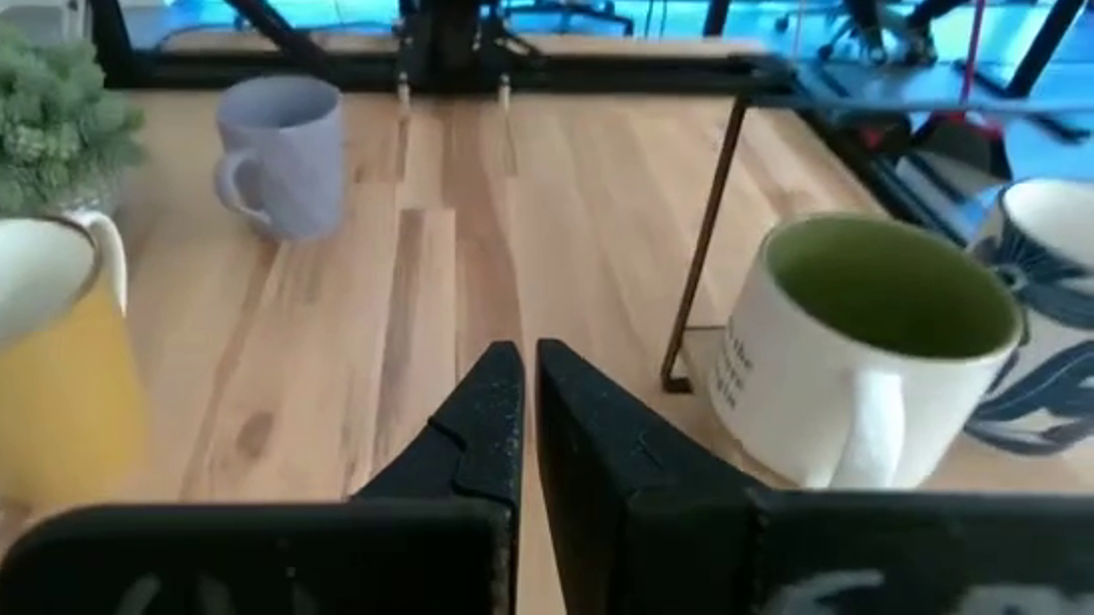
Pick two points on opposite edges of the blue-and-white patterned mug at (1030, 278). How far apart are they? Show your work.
Physical span: about 12.4 cm
Endpoints: (1030, 180), (1030, 454)
Span in the image = 454 - 180 = 274 px
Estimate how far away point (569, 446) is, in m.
0.076
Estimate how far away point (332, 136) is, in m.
0.456
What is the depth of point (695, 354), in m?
0.348
